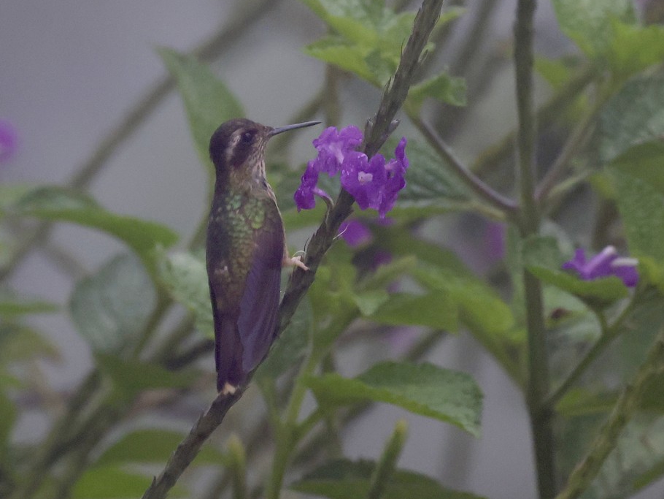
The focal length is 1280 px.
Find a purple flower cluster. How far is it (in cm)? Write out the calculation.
Position in the image: (353, 172)
Endpoints: (307, 164), (403, 178)
Apparent size = √((403 − 307)² + (178 − 164)²) = 97 px
Physical size ≈ 2.7 cm
Depth = focal length × physical size / apparent size = 1280 × 2.7 / 97 = 35.6 cm
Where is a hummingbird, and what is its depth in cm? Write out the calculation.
Position in the image: (244, 250)
Endpoints: (233, 392), (244, 119)
Apparent size = √((244 − 233)² + (392 − 119)²) = 273 px
Physical size ≈ 7.9 cm
Depth = focal length × physical size / apparent size = 1280 × 7.9 / 273 = 37.0 cm
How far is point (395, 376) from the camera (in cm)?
49.0
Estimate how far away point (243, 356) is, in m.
0.366
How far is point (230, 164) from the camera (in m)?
0.388
